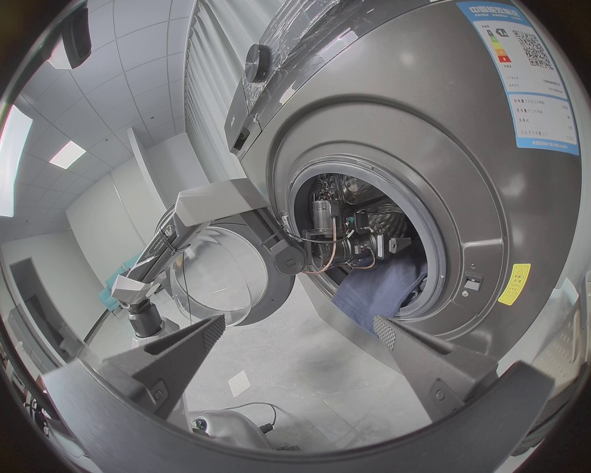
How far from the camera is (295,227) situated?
388mm

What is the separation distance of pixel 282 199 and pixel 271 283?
25.0 centimetres

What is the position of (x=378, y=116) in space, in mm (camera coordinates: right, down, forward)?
(76, -111, 117)

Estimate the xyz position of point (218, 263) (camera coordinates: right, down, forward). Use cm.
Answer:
(-22.6, 8.0, 43.2)

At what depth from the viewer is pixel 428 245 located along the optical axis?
5.72 inches

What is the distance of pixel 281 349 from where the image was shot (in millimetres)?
627

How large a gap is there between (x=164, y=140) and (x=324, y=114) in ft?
15.74

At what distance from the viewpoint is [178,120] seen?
256.4 cm

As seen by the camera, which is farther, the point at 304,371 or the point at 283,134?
the point at 304,371

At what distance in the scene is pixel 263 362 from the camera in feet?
1.94

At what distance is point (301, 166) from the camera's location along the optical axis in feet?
0.83

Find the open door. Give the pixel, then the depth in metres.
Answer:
(227, 277), 0.453 metres

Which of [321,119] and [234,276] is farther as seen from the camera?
[234,276]

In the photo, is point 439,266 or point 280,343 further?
point 280,343

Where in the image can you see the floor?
(245, 410)

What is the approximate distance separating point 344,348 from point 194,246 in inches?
24.95

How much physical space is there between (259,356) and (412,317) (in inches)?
27.39

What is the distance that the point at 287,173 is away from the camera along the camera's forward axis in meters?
0.30

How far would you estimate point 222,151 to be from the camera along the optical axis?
1820 millimetres
